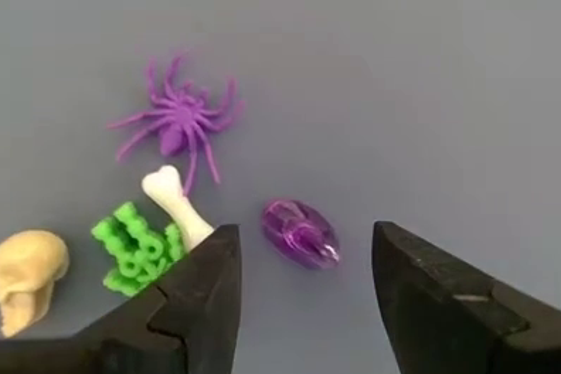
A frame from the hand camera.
Input: In a mirror-image copy of this photo, is the cream skull to the left or right of the white bone?
Output: right
Input: If you cropped inward from the right edge of this photo, which would be cut off first, the purple spider or the purple trinket?
Output: the purple trinket
Input: Which way must the camera pan, right or left, for the white bone to leave the frame without ever passing the middle?
Output: right
Input: From the camera's view, to catch the purple trinket before it topples sideways into the cream skull, put the support on its right or left side?
Output: left
Input: Reading the image line by line, starting at the top like a page of text, which of the purple spider or the purple trinket comes earlier?
Output: the purple spider
